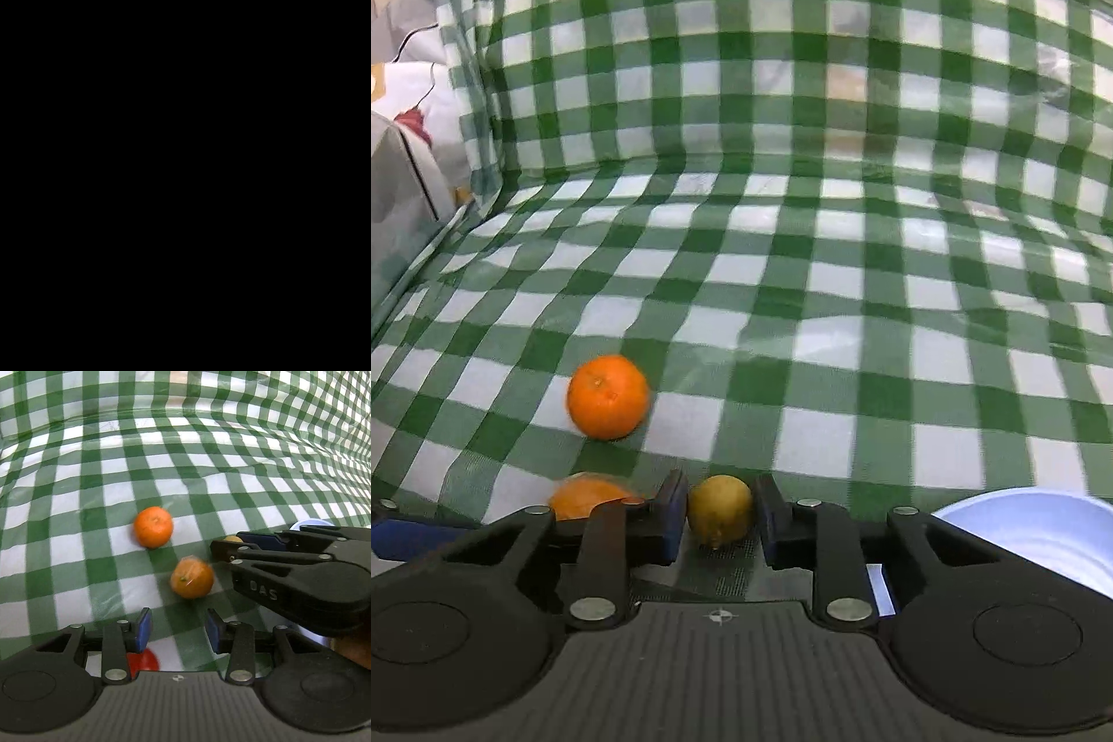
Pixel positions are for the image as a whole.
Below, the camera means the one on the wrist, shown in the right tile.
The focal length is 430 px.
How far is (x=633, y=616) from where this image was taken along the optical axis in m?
0.053

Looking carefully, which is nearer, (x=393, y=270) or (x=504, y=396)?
(x=504, y=396)

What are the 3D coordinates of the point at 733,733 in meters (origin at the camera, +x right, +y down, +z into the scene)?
(0.000, 0.037, 0.033)

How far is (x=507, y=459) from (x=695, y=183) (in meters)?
0.276

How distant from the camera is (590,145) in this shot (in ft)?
1.188

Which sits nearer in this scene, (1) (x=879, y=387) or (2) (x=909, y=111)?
(1) (x=879, y=387)

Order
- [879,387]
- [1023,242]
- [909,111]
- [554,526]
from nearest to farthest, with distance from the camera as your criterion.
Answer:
1. [554,526]
2. [879,387]
3. [1023,242]
4. [909,111]

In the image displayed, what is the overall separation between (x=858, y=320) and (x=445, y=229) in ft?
1.202

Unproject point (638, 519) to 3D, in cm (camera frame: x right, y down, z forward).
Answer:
(-2.6, 3.7, 10.2)

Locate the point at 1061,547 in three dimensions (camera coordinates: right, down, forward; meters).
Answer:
(0.134, 0.072, 0.134)

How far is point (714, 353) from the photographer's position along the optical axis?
22.3 cm

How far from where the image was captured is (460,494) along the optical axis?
0.173 meters

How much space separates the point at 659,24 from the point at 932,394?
35.9 centimetres

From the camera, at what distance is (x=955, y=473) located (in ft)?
0.566

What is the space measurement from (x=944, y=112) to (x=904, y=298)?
191 millimetres

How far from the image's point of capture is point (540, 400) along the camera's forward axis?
0.691ft

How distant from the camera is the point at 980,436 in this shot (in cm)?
18.3

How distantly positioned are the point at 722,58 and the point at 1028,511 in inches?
14.96

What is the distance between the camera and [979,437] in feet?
0.597

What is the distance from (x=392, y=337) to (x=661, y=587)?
26.6 centimetres

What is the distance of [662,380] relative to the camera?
21.6 centimetres

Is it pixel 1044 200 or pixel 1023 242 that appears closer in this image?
pixel 1023 242

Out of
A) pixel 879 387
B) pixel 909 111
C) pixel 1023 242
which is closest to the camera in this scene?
pixel 879 387
